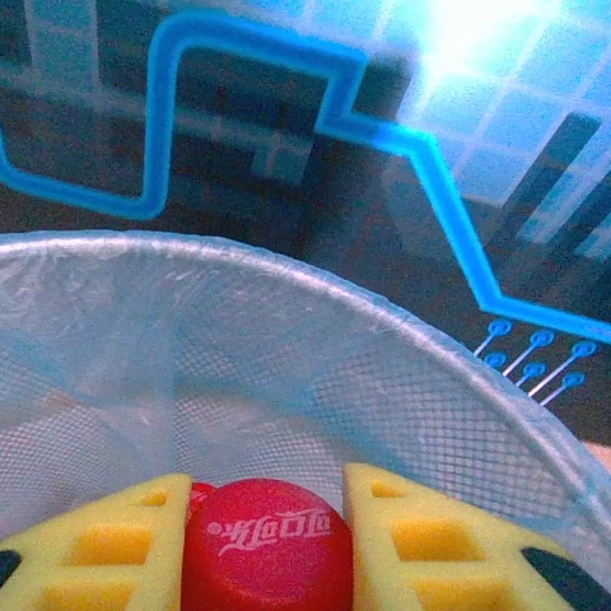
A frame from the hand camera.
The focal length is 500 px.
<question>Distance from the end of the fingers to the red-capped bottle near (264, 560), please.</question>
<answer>2.0 cm</answer>
